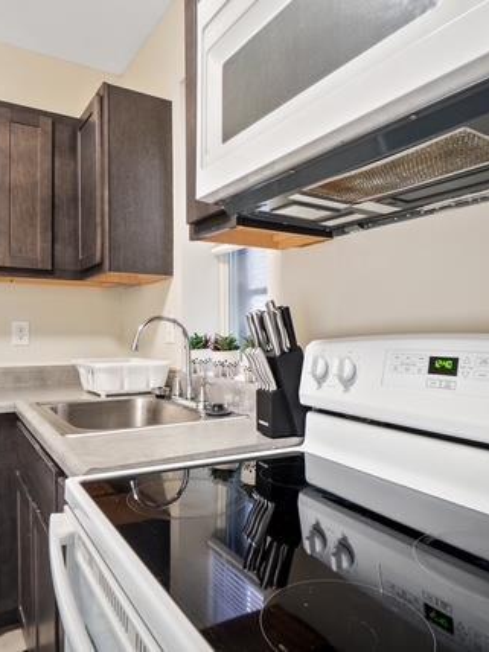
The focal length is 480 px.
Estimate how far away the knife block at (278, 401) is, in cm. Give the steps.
Opposite edges: (278, 355), (281, 438)
Physical size ~ 20.2 cm
Size in the image = sqrt((281 - 278)**2 + (438 - 355)**2) = 83 px
Depth = focal length * physical size / size in the image = 480 * 20.2 / 83 = 116.8 cm
